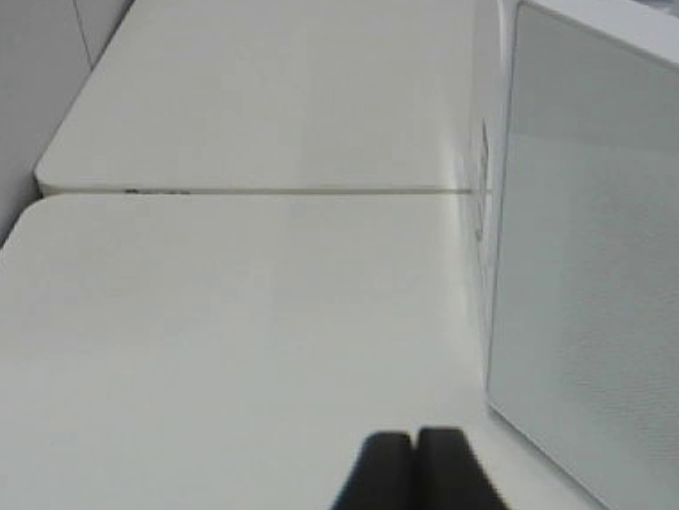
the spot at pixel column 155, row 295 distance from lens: 24.4 inches.
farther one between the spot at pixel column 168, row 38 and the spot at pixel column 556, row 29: The spot at pixel column 168, row 38.
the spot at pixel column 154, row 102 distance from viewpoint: 33.2 inches.
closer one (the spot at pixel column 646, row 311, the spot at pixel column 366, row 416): The spot at pixel column 646, row 311.
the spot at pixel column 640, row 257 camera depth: 14.1 inches.
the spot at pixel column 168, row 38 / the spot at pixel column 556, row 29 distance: 26.8 inches.
